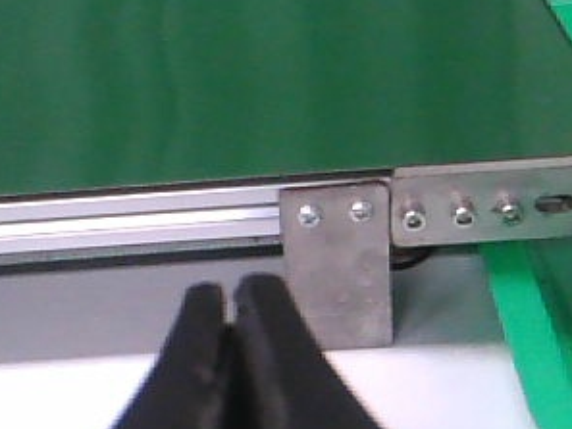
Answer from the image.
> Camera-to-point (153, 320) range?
34.5 cm
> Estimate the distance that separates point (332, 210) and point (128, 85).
9.3 cm
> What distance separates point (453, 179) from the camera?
28.6 cm
